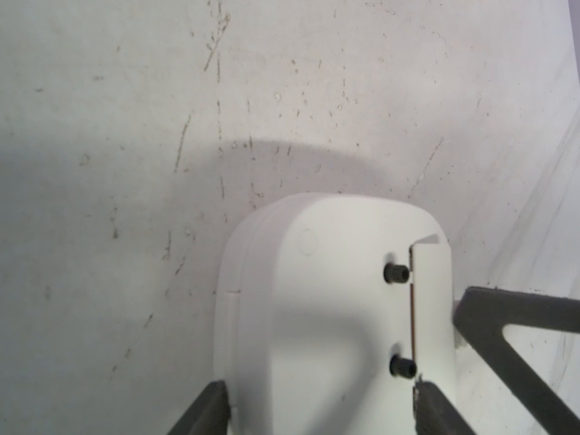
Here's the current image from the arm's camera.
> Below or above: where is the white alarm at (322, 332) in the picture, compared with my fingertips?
above
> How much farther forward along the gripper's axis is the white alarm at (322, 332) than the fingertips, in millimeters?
9 millimeters
